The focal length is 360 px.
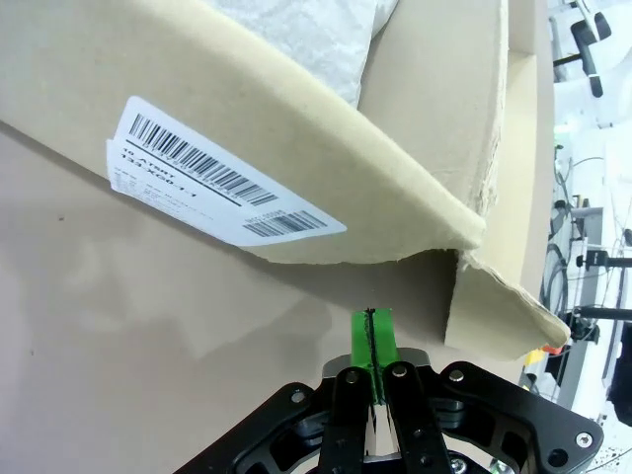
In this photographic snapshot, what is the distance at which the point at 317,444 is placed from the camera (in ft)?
0.329

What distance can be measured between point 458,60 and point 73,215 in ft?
0.484

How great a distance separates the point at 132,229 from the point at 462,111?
0.127 m

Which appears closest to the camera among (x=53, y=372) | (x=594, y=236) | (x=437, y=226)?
(x=437, y=226)

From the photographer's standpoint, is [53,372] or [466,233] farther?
[53,372]

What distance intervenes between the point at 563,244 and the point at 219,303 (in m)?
0.855

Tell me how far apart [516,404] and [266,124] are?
0.305ft

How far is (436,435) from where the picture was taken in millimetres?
75

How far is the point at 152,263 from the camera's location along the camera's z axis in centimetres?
13.8

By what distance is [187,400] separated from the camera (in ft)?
0.478

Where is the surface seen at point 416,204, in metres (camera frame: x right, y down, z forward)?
(0.015, -0.008, 0.057)

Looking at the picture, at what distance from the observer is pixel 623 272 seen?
0.743 meters

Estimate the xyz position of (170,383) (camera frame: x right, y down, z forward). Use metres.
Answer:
(-0.068, 0.057, 0.141)

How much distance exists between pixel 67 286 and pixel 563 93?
2.674 feet

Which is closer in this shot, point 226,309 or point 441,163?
point 441,163

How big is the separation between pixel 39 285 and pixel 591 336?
1.003 metres

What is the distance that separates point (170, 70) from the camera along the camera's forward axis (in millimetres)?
41

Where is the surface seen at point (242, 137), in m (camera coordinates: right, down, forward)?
(-0.012, -0.018, 0.052)

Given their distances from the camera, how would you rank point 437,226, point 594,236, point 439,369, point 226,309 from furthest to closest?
1. point 594,236
2. point 439,369
3. point 226,309
4. point 437,226

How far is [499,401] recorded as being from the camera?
86 mm

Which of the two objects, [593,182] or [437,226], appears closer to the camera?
[437,226]

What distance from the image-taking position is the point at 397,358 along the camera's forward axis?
117 millimetres

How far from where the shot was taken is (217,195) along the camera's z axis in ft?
0.253
